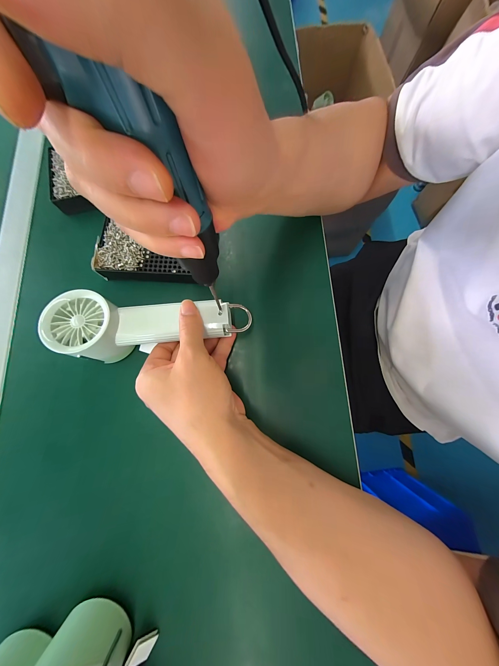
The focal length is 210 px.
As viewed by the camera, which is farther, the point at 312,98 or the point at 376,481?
the point at 312,98

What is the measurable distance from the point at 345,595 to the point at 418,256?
13.20 inches

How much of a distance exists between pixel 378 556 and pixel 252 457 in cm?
11.2

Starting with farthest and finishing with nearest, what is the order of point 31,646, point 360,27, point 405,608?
point 360,27
point 31,646
point 405,608

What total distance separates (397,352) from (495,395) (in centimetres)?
10.5

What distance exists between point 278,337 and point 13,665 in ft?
1.194

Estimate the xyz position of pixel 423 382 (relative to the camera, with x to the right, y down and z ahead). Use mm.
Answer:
(209, 59, 257)

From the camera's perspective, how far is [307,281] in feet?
0.904

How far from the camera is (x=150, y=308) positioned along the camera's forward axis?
0.223 meters

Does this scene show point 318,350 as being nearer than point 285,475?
No

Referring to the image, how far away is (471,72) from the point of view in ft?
0.535

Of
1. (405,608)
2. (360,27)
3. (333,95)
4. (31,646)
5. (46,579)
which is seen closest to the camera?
(405,608)

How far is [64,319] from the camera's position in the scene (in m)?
0.205

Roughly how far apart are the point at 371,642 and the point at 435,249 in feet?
1.150

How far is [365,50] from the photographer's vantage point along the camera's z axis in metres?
0.854

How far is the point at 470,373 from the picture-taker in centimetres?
22.4

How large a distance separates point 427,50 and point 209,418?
201.5 cm

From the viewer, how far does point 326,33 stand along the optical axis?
808 mm

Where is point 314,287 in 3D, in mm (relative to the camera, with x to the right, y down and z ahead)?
(83, -58, 276)

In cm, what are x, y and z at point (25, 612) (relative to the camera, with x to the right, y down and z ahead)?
(-20.8, 25.9, 19.9)

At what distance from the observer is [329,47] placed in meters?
0.837

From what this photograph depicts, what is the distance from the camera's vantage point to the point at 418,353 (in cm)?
27.2

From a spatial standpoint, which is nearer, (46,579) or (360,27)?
(46,579)
